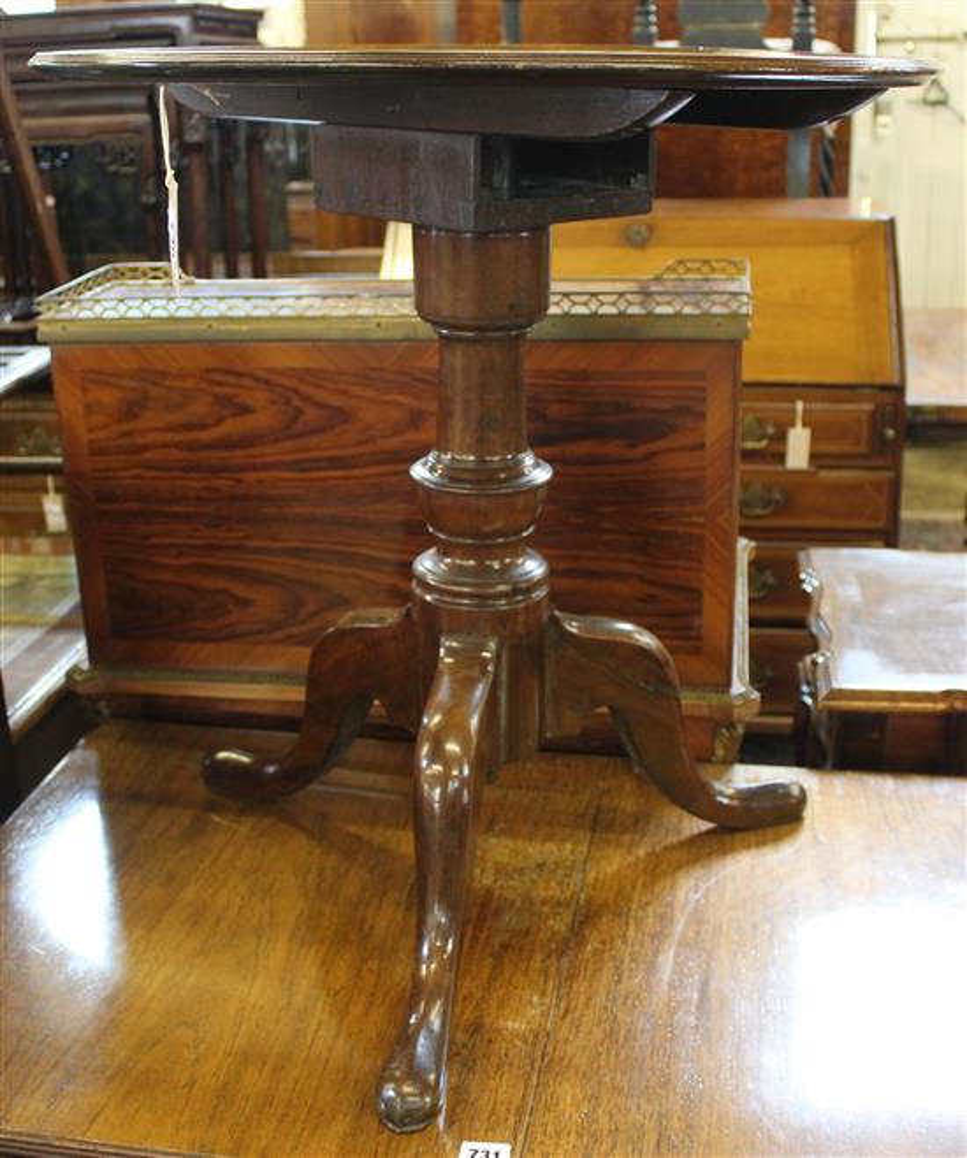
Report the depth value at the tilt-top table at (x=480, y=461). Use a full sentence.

From the viewpoint of this photo, the tilt-top table at (x=480, y=461) is 181 cm away.

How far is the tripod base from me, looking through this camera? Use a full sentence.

The tripod base is at a depth of 176 cm.

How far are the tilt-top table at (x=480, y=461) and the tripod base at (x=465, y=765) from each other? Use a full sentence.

Measured point to point, the tilt-top table at (x=480, y=461) and the tripod base at (x=465, y=765) are 24 cm apart.

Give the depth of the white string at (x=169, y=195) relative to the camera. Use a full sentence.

The white string at (x=169, y=195) lies at roughly 185 cm from the camera.

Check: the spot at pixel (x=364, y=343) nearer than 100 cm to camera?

no

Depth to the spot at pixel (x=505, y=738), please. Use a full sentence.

The camera's distance to the spot at pixel (x=505, y=738) comes out to 188 cm.

